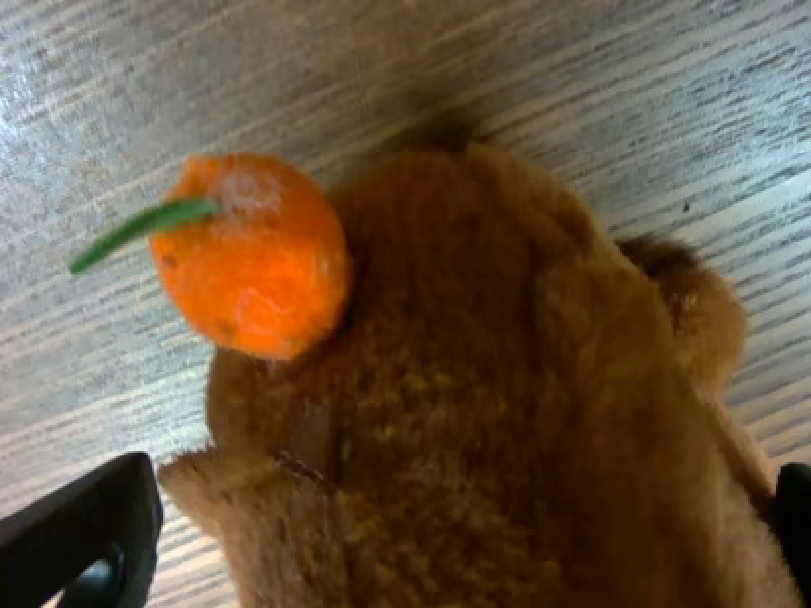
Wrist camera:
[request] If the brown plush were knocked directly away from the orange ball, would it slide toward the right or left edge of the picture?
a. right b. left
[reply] a. right
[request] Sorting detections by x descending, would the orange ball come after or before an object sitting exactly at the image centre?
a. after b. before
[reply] a. after
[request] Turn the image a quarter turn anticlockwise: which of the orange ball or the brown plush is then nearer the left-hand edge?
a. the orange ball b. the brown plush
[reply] a. the orange ball
